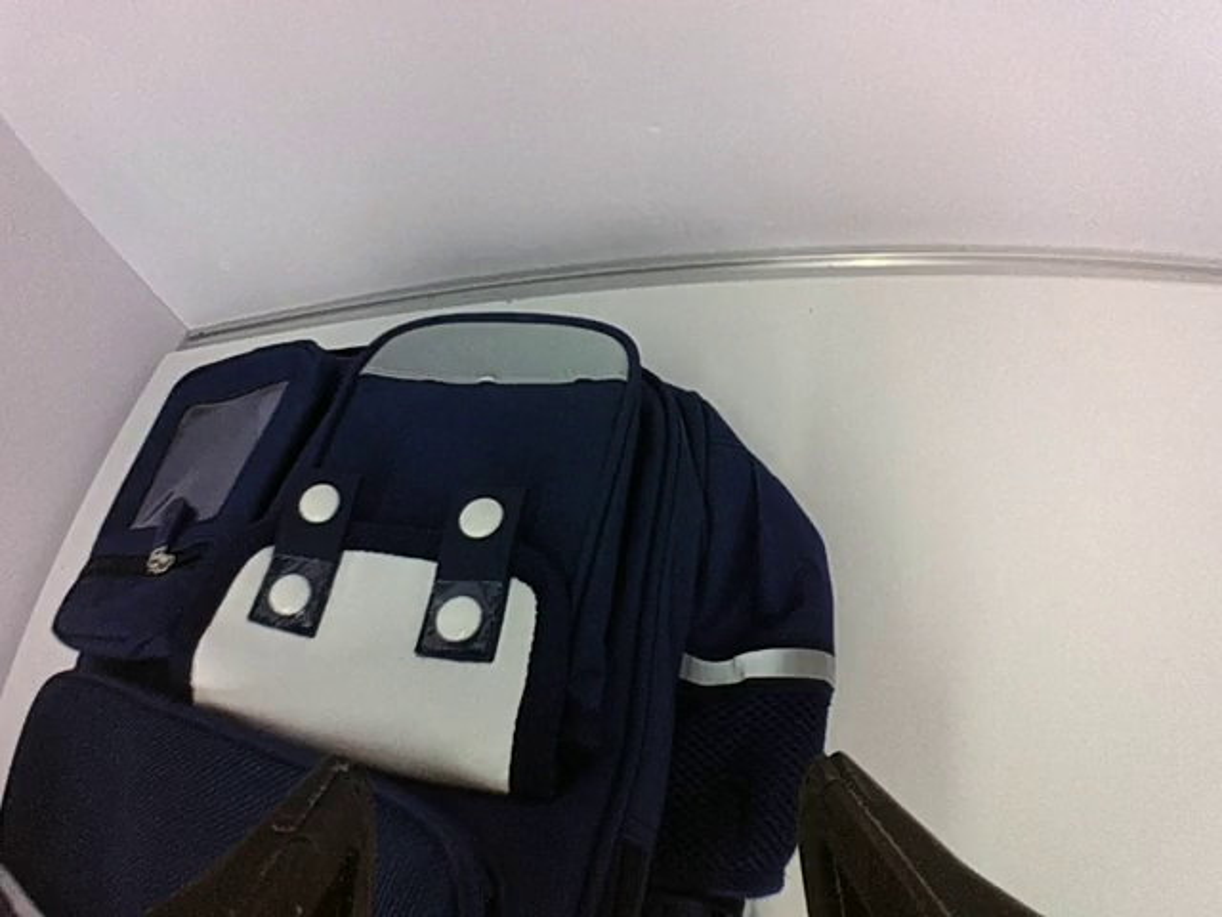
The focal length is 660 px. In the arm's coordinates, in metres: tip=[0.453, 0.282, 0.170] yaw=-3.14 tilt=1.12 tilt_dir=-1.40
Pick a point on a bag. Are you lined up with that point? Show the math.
Bag: at (506, 577)
Going straight down, the gripper lands at: (716, 826)
Gap right in the picture ≈ -0.046 m
Gap up in the picture ≈ 0.067 m
Picture right, in the arm's axes = (cos(yaw), sin(yaw)) = (cos(-3.14), sin(-3.14)) = (-1.000, -0.002)
Picture up, in the arm's axes = (-sin(yaw), cos(yaw)) = (0.002, -1.000)
Move = gap right · picture right + gap up · picture up = -0.046 · (-1.000, -0.002) + 0.067 · (0.002, -1.000) = (0.046, -0.067) m
Target = tip + move = (0.453, 0.282) + (0.046, -0.067) = (0.499, 0.215) m
Distance to move = √(0.046² + (-0.067)²) = 0.081 m
Lined up (within 0.02 m)? 0.081 ≥ 0.02, so no
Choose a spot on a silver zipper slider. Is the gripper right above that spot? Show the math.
Silver zipper slider: at (159, 562)
Going straight down, the gripper lands at: (716, 826)
Gap right in the picture ≈ -0.196 m
Gap up in the picture ≈ 0.082 m
Picture right, in the arm's axes = (cos(yaw), sin(yaw)) = (cos(-3.14), sin(-3.14)) = (-1.000, -0.002)
Picture up, in the arm's axes = (-sin(yaw), cos(yaw)) = (0.002, -1.000)
Move = gap right · picture right + gap up · picture up = -0.196 · (-1.000, -0.002) + 0.082 · (0.002, -1.000) = (0.196, -0.082) m
Target = tip + move = (0.453, 0.282) + (0.196, -0.082) = (0.649, 0.200) m
Distance to move = √(0.196² + (-0.082)²) = 0.212 m
Lined up (within 0.02 m)? 0.212 ≥ 0.02, so no
